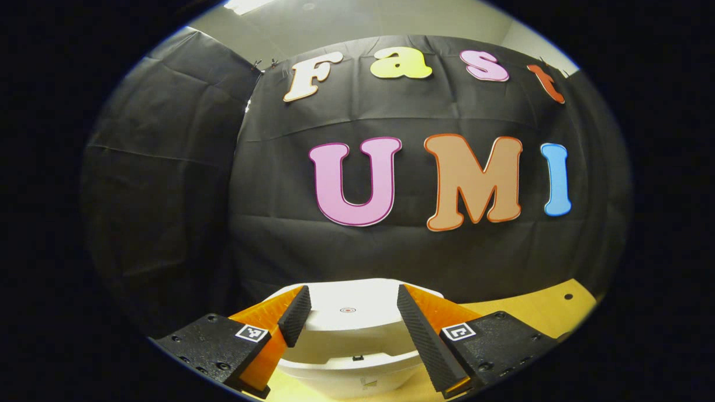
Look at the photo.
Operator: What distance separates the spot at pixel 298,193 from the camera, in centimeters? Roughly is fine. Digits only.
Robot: 62
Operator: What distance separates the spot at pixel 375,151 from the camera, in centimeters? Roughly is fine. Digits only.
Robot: 52
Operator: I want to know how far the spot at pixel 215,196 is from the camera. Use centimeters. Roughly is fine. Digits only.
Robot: 60
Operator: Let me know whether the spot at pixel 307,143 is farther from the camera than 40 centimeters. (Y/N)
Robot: Y
